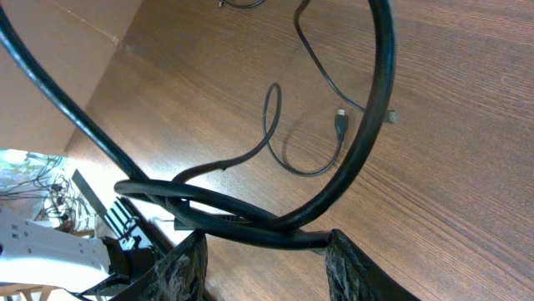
For alignment with the plug @ (342, 118), what lateral step should the arm take? I need it in centimetres. Count left as positive.
-12.6
Would moving the gripper 15 centimeters in its pointing direction leave it still before the plug @ (342, 118)? Write 1 for yes and 0 for no.
1
